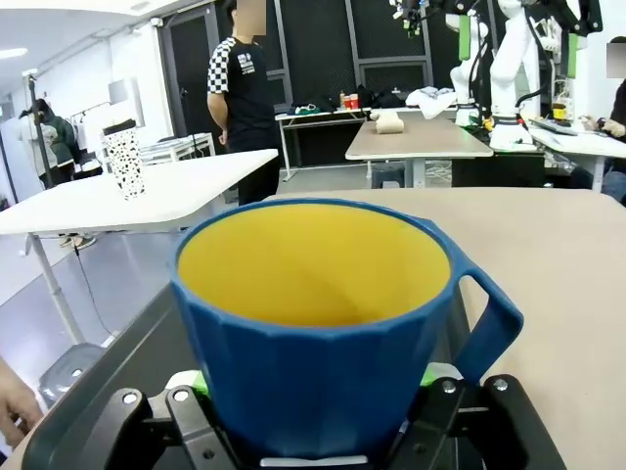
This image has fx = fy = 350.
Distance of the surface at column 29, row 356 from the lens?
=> Looks like 150.8 centimetres.
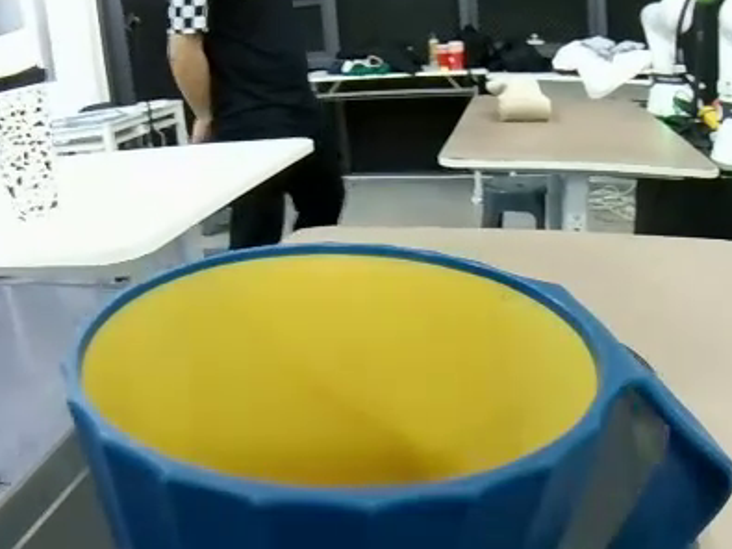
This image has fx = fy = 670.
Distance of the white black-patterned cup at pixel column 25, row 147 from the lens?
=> Looks like 71.8 centimetres.
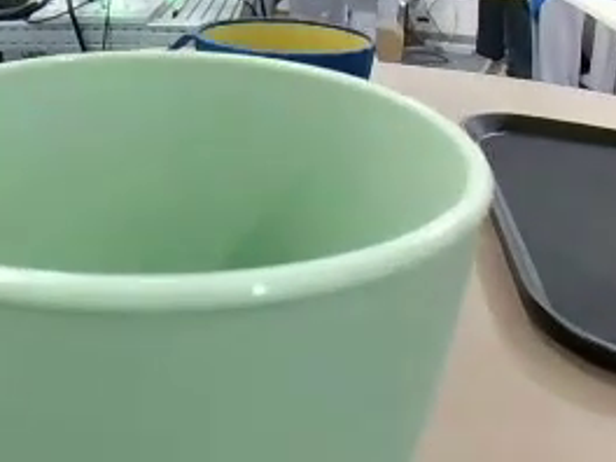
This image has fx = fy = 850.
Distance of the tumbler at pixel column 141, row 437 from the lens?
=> Looks like 7.6 centimetres.
